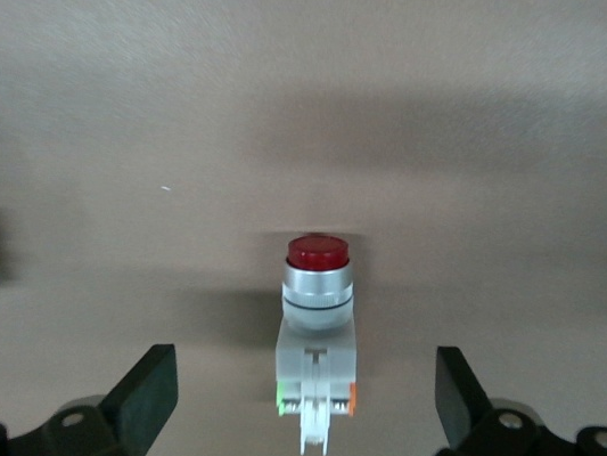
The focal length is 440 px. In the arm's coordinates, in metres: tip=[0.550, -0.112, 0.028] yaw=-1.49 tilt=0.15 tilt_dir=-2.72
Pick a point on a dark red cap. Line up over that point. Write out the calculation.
Dark red cap: pixel (313, 253)
Going straight down, the gripper lands at: (306, 370)
Error right in the picture ~ 0.004 m
Error up in the picture ~ 0.043 m
Picture right, in the arm's axes = (cos(yaw), sin(yaw)) = (cos(-1.49), sin(-1.49)) = (0.081, -0.997)
Picture up, in the arm's axes = (-sin(yaw), cos(yaw)) = (0.997, 0.081)
Move = error right * picture right + error up * picture up = 0.004 * (0.081, -0.997) + 0.043 * (0.997, 0.081) = (0.043, -0.001) m
New position = tip + move = (0.550, -0.112) + (0.043, -0.001) = (0.593, -0.113) m
Length of the move = sqrt(0.043**2 + (-0.001)**2) = 0.043 m
Lined up to begin with (within 0.02 m)? 0.043 >= 0.02, so no
